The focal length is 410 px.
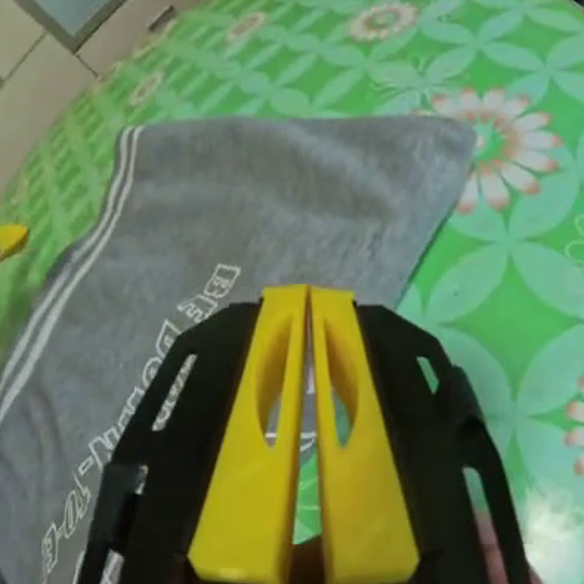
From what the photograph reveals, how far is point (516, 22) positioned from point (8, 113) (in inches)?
45.81

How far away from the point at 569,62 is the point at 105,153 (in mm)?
596

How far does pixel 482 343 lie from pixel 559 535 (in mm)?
109

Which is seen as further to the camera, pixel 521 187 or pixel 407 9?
pixel 407 9

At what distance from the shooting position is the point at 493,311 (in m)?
0.218

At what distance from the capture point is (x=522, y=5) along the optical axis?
0.323 metres

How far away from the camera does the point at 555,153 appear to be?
0.793ft

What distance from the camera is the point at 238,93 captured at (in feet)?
1.493

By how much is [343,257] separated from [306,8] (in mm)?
430

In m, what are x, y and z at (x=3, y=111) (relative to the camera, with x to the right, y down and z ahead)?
(-0.766, -0.502, 0.912)

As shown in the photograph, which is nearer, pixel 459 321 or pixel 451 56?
pixel 459 321

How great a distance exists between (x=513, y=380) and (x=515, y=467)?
1.81 inches

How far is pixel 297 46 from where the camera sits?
0.450 m

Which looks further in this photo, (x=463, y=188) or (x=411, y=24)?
(x=411, y=24)

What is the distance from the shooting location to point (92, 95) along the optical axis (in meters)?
0.798

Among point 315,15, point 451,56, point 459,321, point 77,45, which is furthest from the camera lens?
point 77,45

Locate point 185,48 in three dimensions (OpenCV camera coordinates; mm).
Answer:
(-181, -416, 634)

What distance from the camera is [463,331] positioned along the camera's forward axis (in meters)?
0.221

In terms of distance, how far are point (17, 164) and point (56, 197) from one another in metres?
0.579

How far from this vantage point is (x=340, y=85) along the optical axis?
0.375 m

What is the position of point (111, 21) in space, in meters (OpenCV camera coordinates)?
(-0.512, -0.781, 0.997)

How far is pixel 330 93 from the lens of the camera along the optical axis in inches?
14.78

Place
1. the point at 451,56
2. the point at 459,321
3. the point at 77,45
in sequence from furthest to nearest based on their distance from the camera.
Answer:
the point at 77,45, the point at 451,56, the point at 459,321
